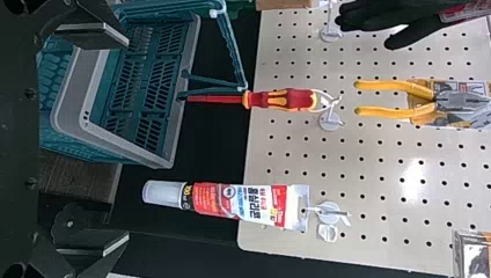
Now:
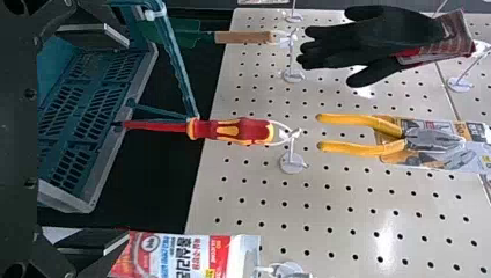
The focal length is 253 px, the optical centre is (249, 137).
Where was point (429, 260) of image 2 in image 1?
[445, 199]
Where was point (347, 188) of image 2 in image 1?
[379, 142]
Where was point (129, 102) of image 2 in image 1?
[183, 73]
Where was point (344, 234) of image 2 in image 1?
[374, 180]
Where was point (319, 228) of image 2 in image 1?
[353, 176]
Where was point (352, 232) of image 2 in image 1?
[381, 178]
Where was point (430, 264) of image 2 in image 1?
[446, 203]
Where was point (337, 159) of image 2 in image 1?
[371, 117]
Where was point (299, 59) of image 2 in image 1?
[337, 21]
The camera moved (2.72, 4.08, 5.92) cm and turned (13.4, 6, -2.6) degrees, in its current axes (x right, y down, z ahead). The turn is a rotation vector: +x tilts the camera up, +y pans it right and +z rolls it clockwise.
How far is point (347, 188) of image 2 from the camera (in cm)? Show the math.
Match in image 1: (379, 142)
Lens distortion: small
Without the rotation = (379, 142) rotated by (-13.4, -6, 2.6) degrees = (349, 206)
Shift in y = 206 - 188 = 18 px
Pixels from centre = 206 - 137 = 69 px
Depth = (focal length · move down - pixels from centre · move ahead) / shift = (253 · 4.08 - 69 · 5.92) / 18 = (1032.24 - 408.48) / 18 = 623.76 / 18 = 34.7 cm
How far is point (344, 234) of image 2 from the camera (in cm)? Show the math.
Match in image 1: (374, 180)
Lens distortion: small
Without the rotation = (374, 180) rotated by (-13.4, -6, 2.6) degrees = (347, 246)
Shift in y = 246 - 234 = 12 px
Pixels from centre = 246 - 137 = 109 px
Depth = (focal length · move down - pixels from centre · move ahead) / shift = (253 · 4.08 - 109 · 5.92) / 12 = (1032.24 - 645.28) / 12 = 386.96 / 12 = 32.2 cm
